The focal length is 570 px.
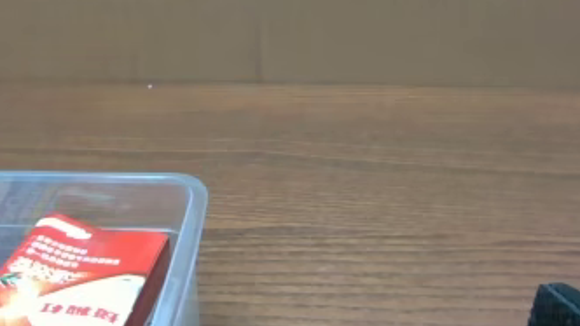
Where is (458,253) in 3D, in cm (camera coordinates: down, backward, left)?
(5.9, -39.2, -11.1)

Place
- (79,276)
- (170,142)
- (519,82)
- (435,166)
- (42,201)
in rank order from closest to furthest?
1. (79,276)
2. (42,201)
3. (435,166)
4. (170,142)
5. (519,82)

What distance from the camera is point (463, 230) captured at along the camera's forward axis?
412mm

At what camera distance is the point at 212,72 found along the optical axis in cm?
64.0

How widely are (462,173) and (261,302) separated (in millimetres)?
212

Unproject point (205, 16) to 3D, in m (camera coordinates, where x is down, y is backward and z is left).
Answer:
(-0.161, -0.606, 0.093)

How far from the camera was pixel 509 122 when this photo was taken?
54.8 cm

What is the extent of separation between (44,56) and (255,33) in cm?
25.8

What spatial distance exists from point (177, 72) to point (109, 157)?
0.172 metres

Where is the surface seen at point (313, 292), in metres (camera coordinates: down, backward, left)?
(0.079, -0.363, -0.014)

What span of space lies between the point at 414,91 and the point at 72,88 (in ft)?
1.280

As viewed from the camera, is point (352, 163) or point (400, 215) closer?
point (400, 215)

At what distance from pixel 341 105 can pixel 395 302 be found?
272mm

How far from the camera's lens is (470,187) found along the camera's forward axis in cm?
45.8

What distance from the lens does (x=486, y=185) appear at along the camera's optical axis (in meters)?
0.460

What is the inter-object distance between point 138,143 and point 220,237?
0.553 ft

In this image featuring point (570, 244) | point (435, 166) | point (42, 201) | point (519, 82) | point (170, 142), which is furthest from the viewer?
point (519, 82)

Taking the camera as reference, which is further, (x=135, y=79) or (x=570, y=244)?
(x=135, y=79)

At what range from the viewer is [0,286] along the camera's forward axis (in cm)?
25.3

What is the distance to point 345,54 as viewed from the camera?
616 mm

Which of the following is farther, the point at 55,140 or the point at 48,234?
the point at 55,140

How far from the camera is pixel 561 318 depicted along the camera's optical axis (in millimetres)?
89

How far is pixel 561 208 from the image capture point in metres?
0.432
